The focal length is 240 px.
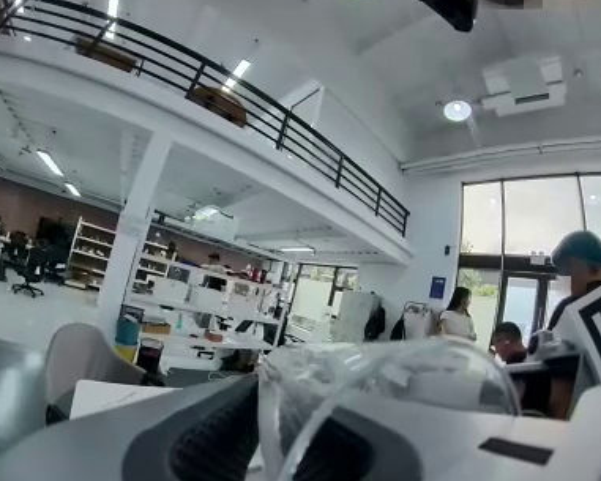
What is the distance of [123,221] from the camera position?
178.3 centimetres

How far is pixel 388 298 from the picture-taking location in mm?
5026

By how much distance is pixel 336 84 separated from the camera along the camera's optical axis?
4.071 meters

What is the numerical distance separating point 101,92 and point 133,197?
1115 mm

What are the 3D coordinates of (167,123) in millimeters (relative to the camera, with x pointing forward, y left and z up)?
(2032, 1280, 1204)

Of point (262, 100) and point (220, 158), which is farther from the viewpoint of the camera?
point (262, 100)

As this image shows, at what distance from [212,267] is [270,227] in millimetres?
2645

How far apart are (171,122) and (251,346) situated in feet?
9.032

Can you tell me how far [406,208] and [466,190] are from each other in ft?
4.730

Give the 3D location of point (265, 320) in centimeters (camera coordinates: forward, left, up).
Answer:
(286.5, 42.2, -101.8)

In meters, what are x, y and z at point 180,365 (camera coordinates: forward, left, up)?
(2.290, 1.349, -1.444)

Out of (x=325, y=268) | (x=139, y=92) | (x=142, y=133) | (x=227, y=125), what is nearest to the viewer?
(x=139, y=92)

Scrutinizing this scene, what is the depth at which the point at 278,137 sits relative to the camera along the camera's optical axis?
3191 millimetres

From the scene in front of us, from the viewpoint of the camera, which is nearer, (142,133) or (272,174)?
(142,133)

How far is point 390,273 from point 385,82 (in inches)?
159.62

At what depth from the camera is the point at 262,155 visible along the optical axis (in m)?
2.697

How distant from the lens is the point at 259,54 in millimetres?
3671

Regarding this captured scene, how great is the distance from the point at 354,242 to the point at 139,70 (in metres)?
4.217

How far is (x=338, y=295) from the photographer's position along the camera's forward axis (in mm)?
5911

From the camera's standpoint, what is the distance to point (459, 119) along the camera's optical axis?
392.2cm

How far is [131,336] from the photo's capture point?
164.2 cm

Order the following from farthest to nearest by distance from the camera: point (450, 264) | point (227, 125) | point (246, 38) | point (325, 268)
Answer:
point (325, 268)
point (450, 264)
point (246, 38)
point (227, 125)

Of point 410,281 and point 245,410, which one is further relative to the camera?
point 410,281
